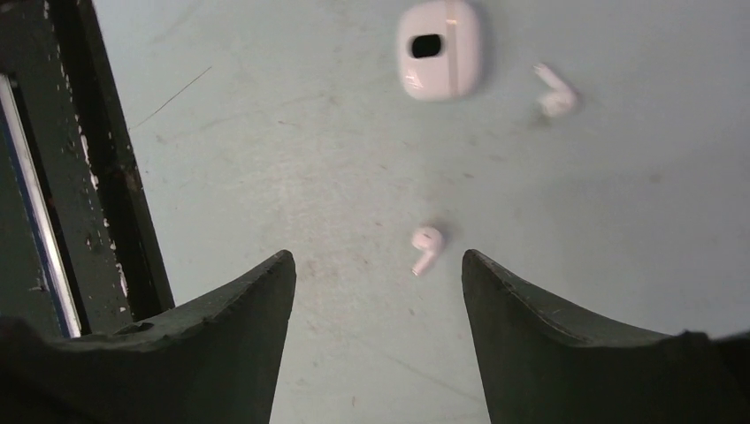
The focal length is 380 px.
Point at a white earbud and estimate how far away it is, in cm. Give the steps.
Pixel: (428, 238)
Edges: (428, 227), (428, 267)
Span in the image = 267 - 227 = 40 px
True span ~ 2.5 cm
Depth = focal length * true span / span in the image = 380 * 2.5 / 40 = 23.8 cm
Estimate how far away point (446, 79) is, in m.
0.205
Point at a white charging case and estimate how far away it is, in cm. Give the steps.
Pixel: (439, 26)
Edges: (398, 51), (479, 48)
Span in the image = sqrt((479 - 398)**2 + (51 - 48)**2) = 81 px
True span ~ 4.4 cm
Depth = focal length * true span / span in the image = 380 * 4.4 / 81 = 20.6 cm
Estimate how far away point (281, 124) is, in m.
0.245
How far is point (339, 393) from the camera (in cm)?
25.8
